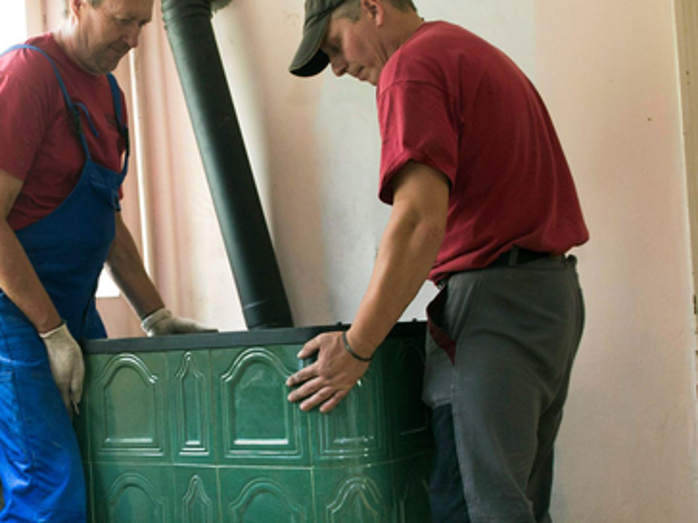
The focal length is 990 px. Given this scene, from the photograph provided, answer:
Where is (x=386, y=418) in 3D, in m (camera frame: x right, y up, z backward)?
(0.07, -0.32, -2.01)

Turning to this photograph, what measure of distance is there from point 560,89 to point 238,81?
101 centimetres

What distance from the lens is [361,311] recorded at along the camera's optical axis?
1862mm

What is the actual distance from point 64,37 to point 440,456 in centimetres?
131

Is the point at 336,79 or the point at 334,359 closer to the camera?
the point at 334,359

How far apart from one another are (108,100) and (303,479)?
1072 millimetres

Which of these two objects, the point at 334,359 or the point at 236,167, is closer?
the point at 334,359

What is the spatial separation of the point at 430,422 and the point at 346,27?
2.85 feet

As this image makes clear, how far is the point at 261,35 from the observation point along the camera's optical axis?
294cm

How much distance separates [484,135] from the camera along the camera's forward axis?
1886mm

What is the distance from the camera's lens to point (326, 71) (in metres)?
2.85

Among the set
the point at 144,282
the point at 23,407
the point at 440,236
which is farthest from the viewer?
the point at 144,282

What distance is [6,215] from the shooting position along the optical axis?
2.10m

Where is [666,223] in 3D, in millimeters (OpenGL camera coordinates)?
(729, 89, -2359)

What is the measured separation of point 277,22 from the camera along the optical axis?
115 inches

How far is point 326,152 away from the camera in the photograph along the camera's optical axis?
2.83 m

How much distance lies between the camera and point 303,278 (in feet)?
9.47

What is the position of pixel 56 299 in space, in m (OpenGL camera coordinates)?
(-0.68, -0.09, -2.26)

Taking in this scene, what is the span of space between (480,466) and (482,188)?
517mm

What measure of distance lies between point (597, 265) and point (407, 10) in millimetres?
792

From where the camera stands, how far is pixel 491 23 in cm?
256

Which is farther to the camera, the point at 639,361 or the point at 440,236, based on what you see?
the point at 639,361

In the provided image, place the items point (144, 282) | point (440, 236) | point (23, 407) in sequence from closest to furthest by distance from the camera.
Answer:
1. point (440, 236)
2. point (23, 407)
3. point (144, 282)
